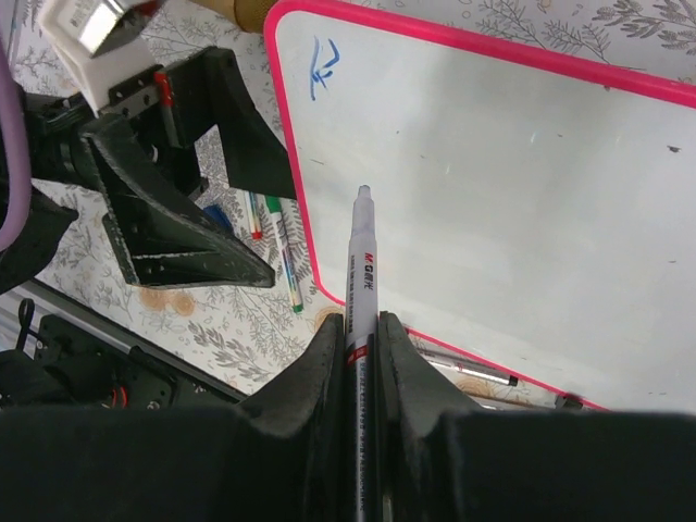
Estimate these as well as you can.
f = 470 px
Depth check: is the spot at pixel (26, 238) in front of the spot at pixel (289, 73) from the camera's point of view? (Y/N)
N
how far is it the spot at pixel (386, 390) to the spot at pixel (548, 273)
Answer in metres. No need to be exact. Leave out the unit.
0.22
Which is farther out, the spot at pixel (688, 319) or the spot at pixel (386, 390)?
spot at pixel (688, 319)
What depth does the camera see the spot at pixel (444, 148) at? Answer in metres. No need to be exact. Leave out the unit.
0.23
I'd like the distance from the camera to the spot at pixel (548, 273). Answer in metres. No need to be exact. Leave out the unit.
0.27
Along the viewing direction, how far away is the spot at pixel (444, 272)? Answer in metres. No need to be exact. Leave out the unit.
0.32
